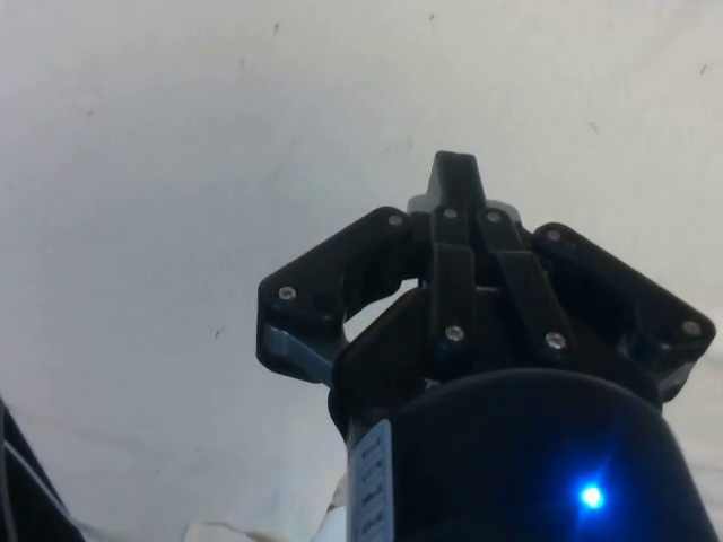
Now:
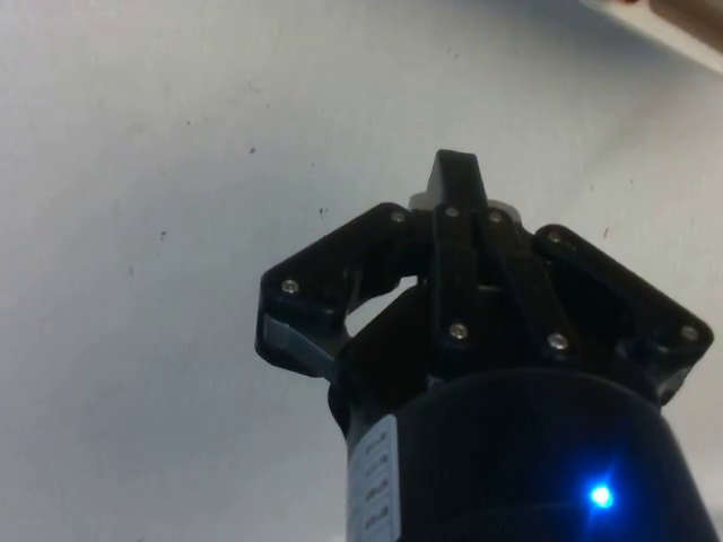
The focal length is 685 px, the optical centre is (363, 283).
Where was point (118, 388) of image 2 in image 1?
[217, 183]
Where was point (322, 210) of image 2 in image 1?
[432, 17]
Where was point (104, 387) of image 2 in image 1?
[205, 180]
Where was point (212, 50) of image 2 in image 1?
out of view
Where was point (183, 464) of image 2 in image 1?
[268, 263]
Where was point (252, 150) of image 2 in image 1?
out of view
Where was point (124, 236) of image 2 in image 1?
[239, 27]
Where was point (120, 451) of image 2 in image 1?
[213, 244]
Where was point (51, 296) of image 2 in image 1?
[165, 83]
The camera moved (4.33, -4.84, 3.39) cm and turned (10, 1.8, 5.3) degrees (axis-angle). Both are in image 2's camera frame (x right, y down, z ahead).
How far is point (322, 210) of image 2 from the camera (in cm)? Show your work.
In image 1: (432, 17)
Lens distortion: small
With the camera's turn undone = (432, 17) rotated by (-10, -1.8, -5.3) degrees = (389, 143)
Parallax in x = 389 − 322 = 67 px
Pixels from centre = 389 − 363 = 26 px
Depth = (focal length × move right − pixels from centre × move ahead) ÷ parallax = (685 × 4.33 − 26 × 3.39) ÷ 67 = (2966.05 − 88.14) ÷ 67 = 2877.91 ÷ 67 = 43.0 cm
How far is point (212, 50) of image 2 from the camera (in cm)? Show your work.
In image 1: out of view, so can't triangulate
Depth by eye ≈ 38.3 cm
